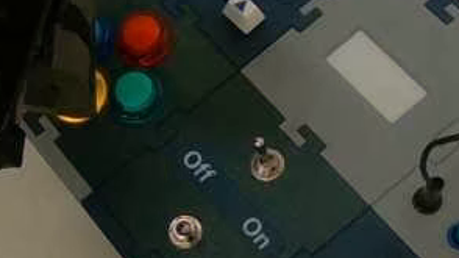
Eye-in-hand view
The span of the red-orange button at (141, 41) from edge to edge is 2.7 centimetres.
